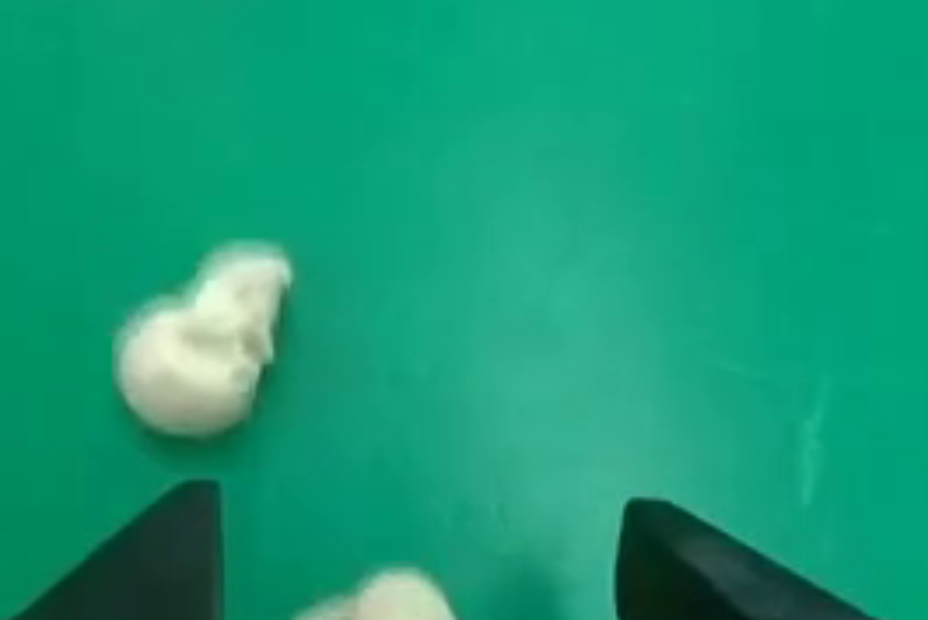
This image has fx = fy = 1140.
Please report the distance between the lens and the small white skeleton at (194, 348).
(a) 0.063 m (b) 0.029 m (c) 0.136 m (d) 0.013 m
c
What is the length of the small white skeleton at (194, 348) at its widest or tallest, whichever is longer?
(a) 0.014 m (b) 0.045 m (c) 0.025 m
c
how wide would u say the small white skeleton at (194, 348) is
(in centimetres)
1.6 cm.
